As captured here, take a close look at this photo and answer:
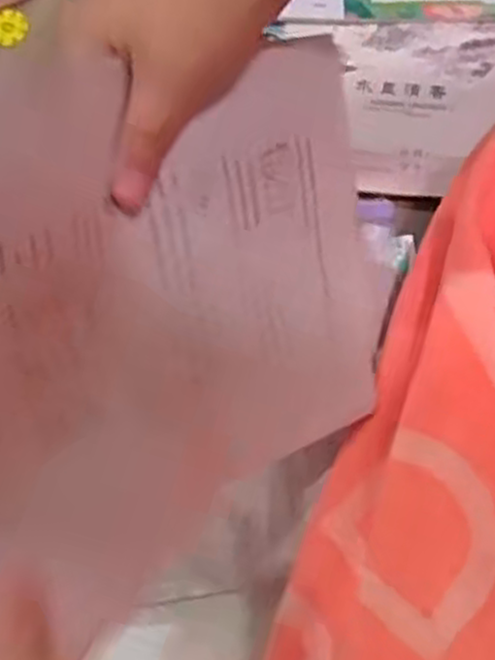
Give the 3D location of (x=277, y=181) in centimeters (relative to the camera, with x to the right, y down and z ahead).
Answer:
(1.5, -6.9, 37.4)

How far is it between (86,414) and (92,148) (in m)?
0.101

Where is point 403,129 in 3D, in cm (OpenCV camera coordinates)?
(11.5, -14.6, 57.3)

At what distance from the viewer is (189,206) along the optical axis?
34.5cm

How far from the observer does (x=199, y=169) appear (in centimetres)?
34.6

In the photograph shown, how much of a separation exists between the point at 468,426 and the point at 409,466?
39 millimetres

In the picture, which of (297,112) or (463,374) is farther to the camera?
(463,374)

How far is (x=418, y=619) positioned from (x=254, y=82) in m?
0.265

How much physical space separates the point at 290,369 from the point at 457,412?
0.099 metres

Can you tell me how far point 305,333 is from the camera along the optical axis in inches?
15.55

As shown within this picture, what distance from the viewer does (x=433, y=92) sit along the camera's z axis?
58.3 centimetres

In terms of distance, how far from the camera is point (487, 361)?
0.410m

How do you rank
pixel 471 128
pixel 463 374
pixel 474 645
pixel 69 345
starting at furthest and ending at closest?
1. pixel 471 128
2. pixel 463 374
3. pixel 474 645
4. pixel 69 345

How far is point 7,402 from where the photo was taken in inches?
10.34

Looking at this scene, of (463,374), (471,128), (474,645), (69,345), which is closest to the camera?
(69,345)

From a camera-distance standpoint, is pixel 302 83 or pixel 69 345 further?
pixel 302 83

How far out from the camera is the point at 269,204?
1.222 feet

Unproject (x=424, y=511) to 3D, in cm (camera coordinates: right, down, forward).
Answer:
(9.5, 9.7, 39.9)

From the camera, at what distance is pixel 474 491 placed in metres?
0.394

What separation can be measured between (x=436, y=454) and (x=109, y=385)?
19.2 centimetres

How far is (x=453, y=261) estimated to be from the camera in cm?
43.0

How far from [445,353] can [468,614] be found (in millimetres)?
140
